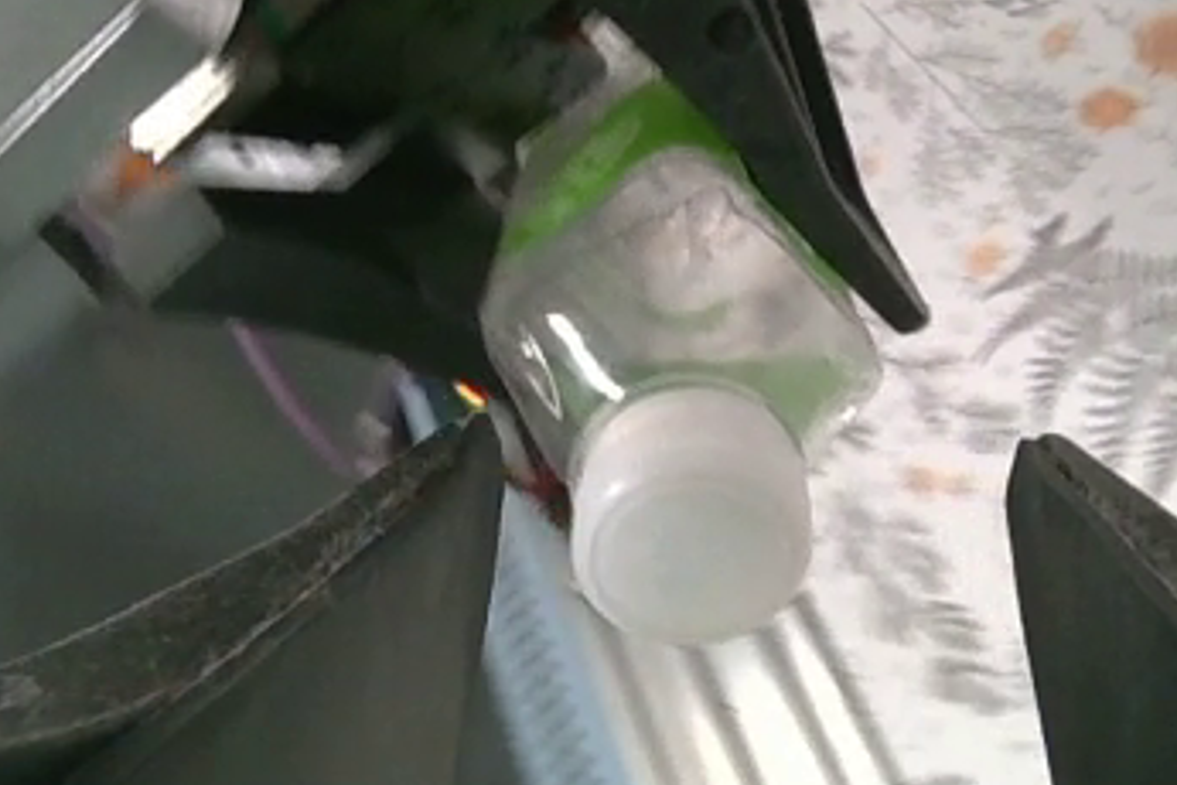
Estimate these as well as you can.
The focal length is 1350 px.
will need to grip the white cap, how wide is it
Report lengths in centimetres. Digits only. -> 3.1
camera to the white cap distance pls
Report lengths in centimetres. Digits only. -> 17.7
